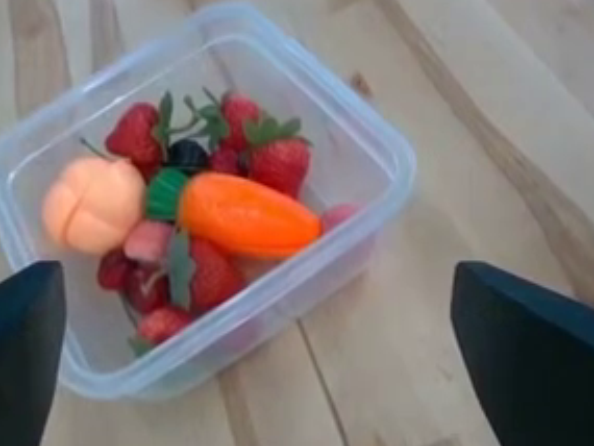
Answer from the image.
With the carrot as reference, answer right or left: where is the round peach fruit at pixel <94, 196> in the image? Left.
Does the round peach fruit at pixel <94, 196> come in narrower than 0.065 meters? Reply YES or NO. YES.
